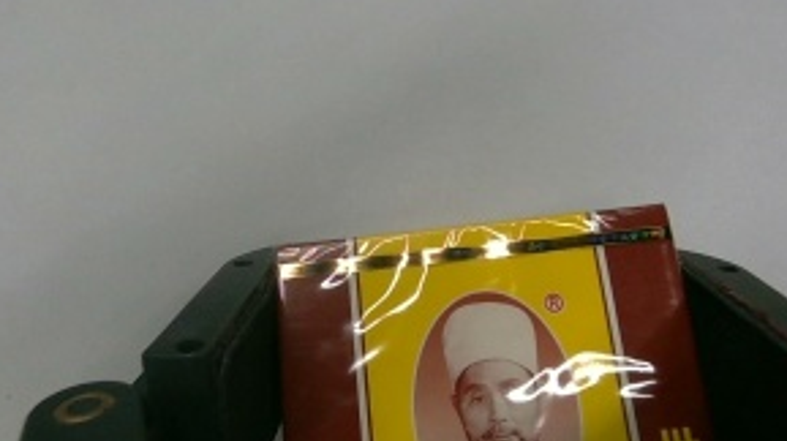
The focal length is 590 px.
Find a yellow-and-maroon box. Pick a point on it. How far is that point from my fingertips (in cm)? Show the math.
Where the fingertips would meet: pixel (469, 292), depth ≈ 11.4 cm
Yellow-and-maroon box: pixel (496, 436), depth ≈ 7.1 cm
Ahead = object depth − fingertip depth = 7.1 − 11.4 = -4.3 cm
Right of the fingertips ≈ 0.0 cm
Down from the fingertips ≈ 1.5 cm
Straight-line distance = √(ahead² + right² + down²) = √((-4.3)² + 0.0² + 1.5²) = 4.6 cm
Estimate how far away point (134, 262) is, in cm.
11.2
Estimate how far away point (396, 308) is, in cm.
7.5
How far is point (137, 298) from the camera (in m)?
0.11
